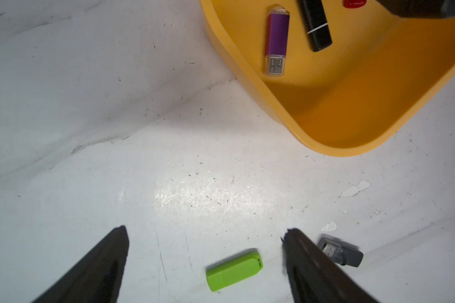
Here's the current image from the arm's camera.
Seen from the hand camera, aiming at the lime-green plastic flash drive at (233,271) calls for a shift down.
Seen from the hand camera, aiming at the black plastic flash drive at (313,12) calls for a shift up.
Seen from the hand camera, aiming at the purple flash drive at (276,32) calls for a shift up.
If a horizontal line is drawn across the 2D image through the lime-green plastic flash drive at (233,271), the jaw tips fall above it.
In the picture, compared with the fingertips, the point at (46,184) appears higher.
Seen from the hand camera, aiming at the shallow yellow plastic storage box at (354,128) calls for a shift up.
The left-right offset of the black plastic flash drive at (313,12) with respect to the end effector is 0.087 m to the right.
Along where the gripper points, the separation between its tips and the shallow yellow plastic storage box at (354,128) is 0.064 m.
